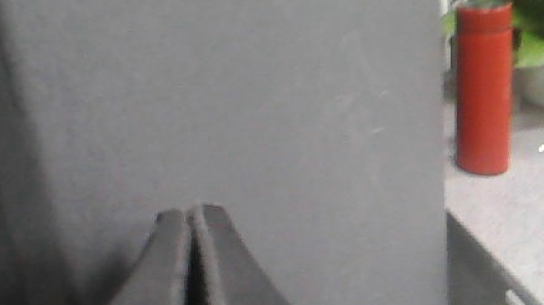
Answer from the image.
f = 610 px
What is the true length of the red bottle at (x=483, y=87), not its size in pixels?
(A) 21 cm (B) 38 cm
(A)
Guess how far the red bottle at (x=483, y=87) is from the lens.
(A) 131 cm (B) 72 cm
(B)
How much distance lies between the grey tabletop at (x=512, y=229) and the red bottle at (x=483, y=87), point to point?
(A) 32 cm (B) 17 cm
(B)
